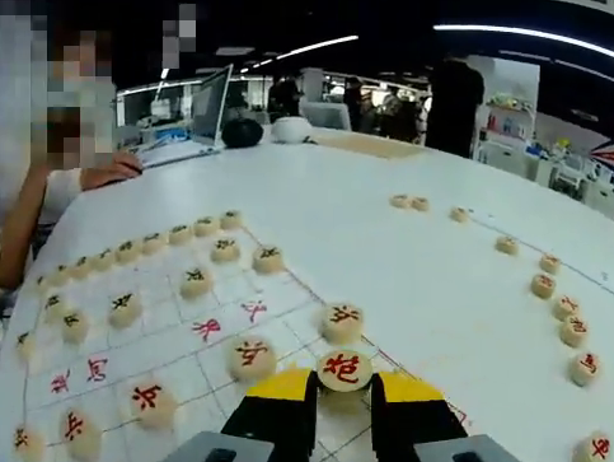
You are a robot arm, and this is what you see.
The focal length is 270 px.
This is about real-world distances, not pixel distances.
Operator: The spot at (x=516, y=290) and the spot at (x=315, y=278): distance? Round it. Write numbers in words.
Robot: Seven inches.
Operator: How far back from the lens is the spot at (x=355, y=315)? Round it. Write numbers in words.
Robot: Six inches.
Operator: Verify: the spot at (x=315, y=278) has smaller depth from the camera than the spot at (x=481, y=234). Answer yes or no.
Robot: Yes.
